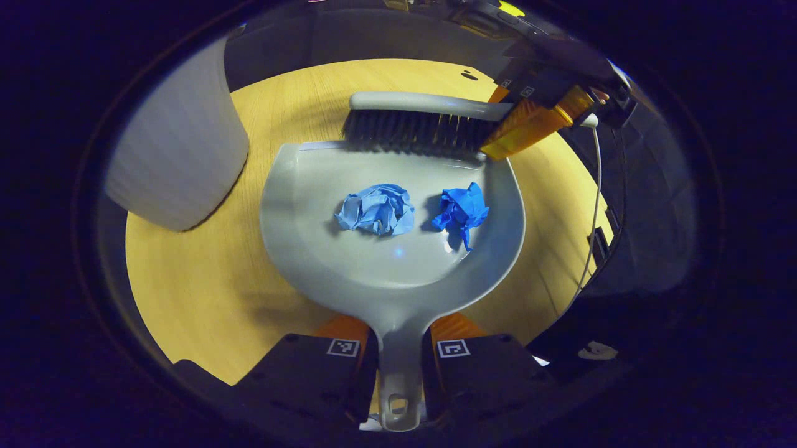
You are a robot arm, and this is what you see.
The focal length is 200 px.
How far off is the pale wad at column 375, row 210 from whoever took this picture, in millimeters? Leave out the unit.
150
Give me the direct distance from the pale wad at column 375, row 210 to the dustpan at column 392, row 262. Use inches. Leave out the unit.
1.8
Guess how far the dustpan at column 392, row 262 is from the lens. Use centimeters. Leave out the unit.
15.0
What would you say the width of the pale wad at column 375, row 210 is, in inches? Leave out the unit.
2.4
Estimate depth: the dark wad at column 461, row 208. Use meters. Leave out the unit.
0.149
